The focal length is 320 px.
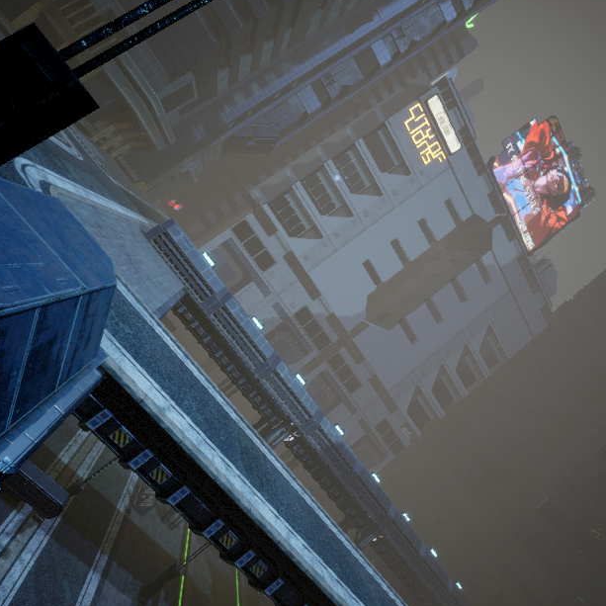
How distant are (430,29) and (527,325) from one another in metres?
53.0

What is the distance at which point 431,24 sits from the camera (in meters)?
43.6

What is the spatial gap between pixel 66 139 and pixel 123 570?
25.0 m

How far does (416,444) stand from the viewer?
66899mm

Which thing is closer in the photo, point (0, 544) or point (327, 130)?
point (0, 544)

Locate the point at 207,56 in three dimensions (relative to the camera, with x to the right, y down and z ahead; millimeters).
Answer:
(-8341, -21436, 27608)

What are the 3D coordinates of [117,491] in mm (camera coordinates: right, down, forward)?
(-12620, 12841, 21620)

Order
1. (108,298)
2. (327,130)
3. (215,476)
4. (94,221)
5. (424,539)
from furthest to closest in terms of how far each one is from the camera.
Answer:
(327,130), (424,539), (94,221), (215,476), (108,298)

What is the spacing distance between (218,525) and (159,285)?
407 inches

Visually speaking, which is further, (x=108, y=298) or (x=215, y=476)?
(x=215, y=476)

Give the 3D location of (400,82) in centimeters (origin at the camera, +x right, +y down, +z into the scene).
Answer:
(2002, -4501, 6441)

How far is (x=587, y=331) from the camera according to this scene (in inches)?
2570

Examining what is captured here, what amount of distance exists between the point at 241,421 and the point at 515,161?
216ft

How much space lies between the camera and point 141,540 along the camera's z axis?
20746 millimetres

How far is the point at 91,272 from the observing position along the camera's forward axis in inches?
125

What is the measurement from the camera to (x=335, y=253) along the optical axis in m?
50.0

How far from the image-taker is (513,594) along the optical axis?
39325 mm

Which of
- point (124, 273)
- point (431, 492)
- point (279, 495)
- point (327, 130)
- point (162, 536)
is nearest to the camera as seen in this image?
point (279, 495)

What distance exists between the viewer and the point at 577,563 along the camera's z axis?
36676mm

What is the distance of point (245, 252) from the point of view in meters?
46.4

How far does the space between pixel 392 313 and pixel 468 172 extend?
2724 centimetres

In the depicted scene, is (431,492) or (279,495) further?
(431,492)

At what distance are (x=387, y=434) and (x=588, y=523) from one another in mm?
27626
